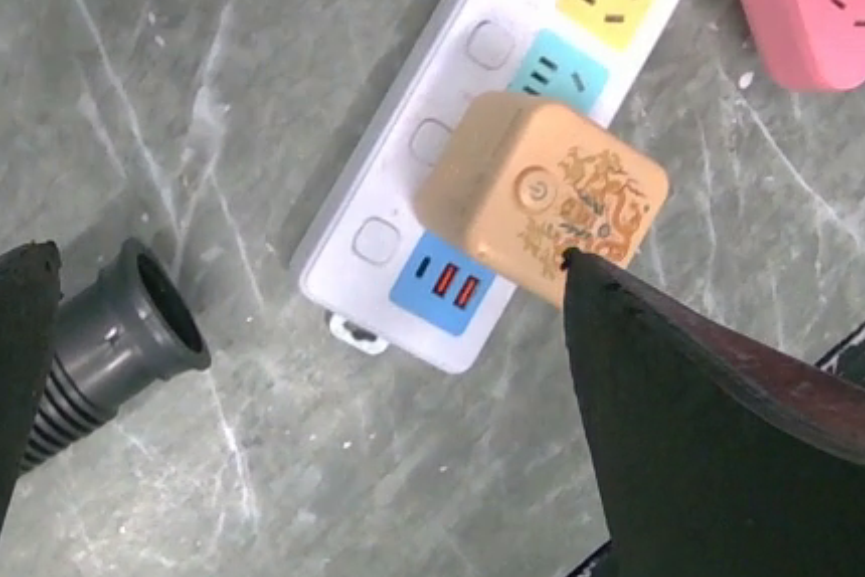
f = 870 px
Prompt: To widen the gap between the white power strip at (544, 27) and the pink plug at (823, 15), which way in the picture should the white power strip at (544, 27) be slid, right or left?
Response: Left

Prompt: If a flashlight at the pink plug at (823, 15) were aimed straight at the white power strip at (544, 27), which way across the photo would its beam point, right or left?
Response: Left

